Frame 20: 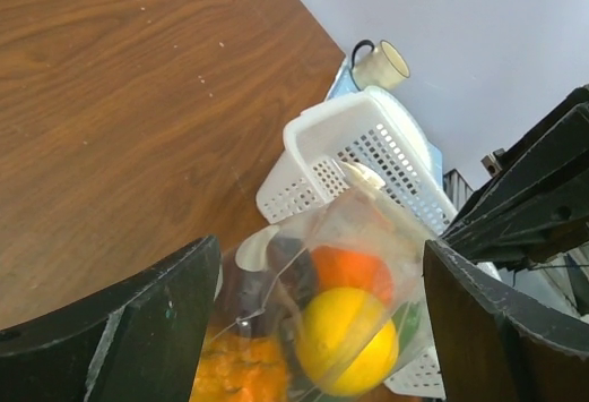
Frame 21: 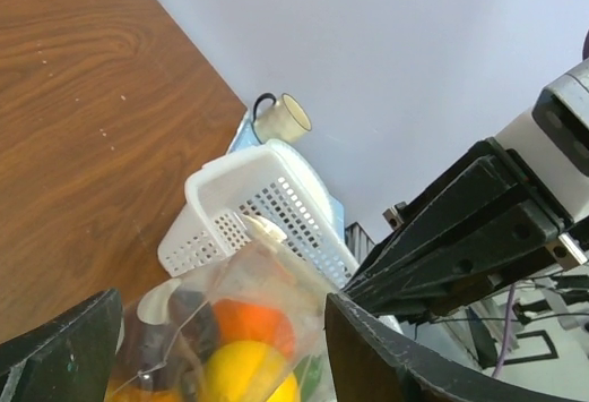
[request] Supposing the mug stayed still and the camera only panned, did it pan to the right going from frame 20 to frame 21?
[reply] Yes.
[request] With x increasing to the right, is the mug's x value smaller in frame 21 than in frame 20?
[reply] Yes.
